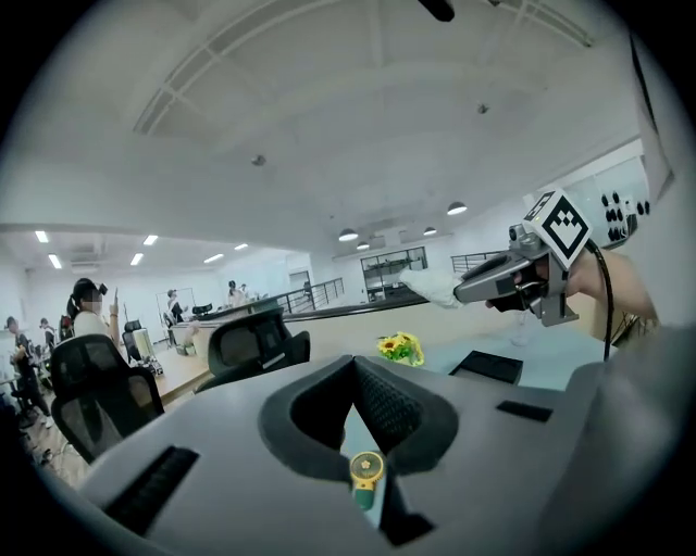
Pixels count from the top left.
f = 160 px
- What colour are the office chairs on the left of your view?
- The office chairs are black.
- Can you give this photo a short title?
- Grippers at work in an open office
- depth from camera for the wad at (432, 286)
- 0.2 m.
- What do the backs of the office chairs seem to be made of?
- They seem to be made of mesh fabric in a plastic frame.
